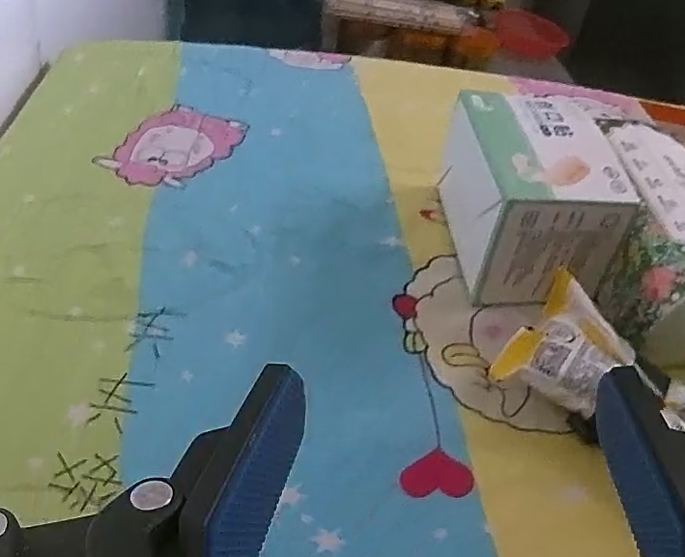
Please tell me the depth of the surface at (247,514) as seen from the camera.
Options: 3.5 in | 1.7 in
3.5 in
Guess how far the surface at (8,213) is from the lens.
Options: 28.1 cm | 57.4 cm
28.1 cm
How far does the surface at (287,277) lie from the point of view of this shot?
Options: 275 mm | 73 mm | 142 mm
275 mm
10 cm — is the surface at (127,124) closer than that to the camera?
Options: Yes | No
No
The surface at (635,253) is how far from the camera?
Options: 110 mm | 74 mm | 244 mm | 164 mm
244 mm
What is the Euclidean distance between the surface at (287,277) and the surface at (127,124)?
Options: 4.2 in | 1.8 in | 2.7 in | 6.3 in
6.3 in
